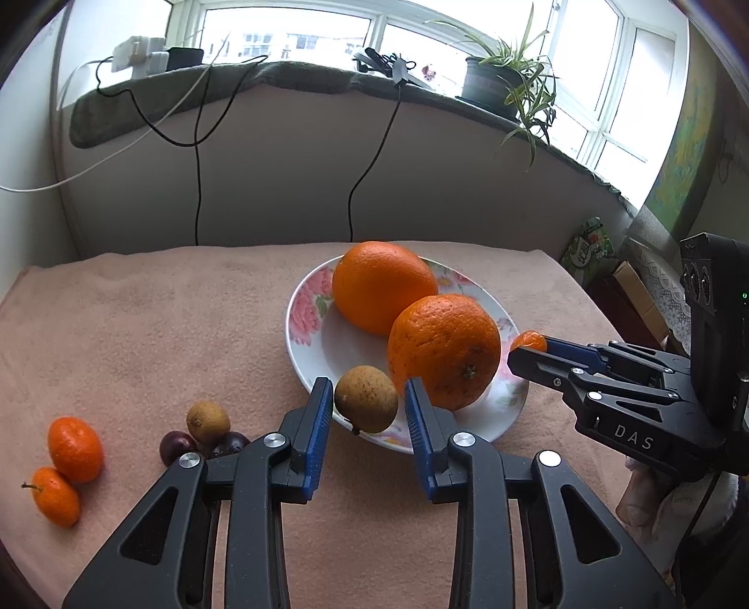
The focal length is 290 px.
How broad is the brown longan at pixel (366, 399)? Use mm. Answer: ~25mm
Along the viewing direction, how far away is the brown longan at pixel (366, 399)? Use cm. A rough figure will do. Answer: ~11cm
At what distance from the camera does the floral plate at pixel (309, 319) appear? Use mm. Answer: ~191mm
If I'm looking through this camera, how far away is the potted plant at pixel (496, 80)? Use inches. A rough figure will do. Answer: ~14in
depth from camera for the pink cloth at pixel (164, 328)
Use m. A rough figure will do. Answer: ~0.18m
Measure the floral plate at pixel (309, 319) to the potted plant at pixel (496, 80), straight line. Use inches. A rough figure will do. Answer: ~21in
